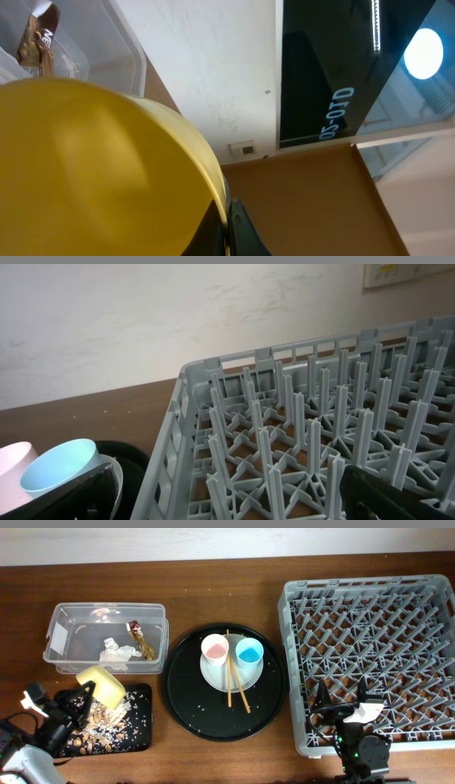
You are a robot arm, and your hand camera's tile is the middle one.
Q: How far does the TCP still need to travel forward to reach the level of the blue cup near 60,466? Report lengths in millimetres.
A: about 144 millimetres
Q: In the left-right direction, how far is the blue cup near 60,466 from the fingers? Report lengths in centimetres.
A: 20.4 centimetres to the left
